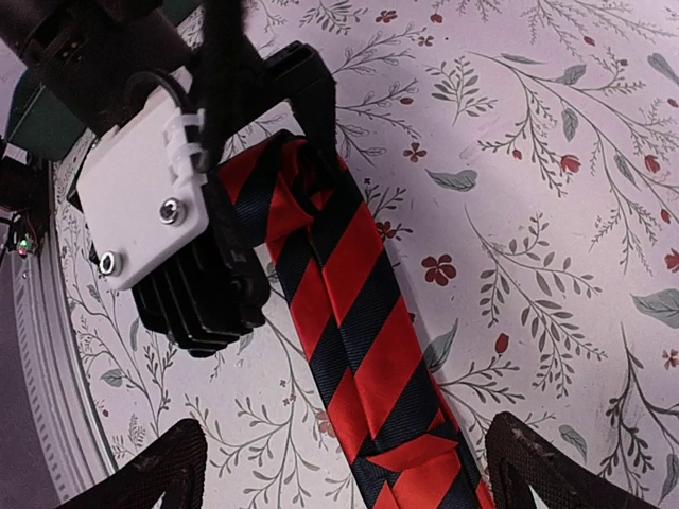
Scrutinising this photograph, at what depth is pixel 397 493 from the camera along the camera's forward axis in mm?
145

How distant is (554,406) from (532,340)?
1.34 inches

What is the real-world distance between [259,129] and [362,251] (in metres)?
0.127

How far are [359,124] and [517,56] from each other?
0.375 ft

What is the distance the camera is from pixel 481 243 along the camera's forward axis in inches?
6.73

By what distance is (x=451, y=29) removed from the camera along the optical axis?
8.36 inches

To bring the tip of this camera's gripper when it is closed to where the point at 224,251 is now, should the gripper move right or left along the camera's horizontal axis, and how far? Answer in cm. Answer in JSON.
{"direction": "left", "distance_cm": 2.9}

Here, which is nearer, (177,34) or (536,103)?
(177,34)

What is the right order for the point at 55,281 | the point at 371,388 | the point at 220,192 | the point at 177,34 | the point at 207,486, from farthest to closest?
the point at 55,281 → the point at 207,486 → the point at 371,388 → the point at 177,34 → the point at 220,192

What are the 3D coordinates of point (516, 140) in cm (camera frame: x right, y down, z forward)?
(9.7, -6.1, 17.8)

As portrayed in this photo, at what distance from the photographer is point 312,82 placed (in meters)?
0.130

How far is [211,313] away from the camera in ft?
0.277

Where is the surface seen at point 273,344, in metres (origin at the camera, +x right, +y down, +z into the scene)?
(-0.038, 0.051, 0.195)

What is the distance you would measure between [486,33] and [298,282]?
0.673 ft

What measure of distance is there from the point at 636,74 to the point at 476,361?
0.206 meters

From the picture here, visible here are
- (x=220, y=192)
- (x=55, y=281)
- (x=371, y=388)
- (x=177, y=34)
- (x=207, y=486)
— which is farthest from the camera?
(x=55, y=281)

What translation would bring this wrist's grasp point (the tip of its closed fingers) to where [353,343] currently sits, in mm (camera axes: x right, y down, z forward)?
(5, -9, 74)

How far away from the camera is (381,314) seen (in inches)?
6.64

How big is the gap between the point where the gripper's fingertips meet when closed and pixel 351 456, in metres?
0.080

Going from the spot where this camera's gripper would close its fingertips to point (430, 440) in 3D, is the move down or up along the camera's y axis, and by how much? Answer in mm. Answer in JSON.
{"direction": "down", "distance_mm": 33}

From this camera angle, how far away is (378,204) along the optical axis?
196mm

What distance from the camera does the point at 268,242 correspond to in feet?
0.659

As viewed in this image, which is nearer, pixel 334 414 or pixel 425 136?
pixel 334 414

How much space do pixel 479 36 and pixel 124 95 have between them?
21.6 cm

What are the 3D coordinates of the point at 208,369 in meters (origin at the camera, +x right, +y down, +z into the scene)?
(-0.082, 0.073, 0.205)

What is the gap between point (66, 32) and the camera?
3.35 inches
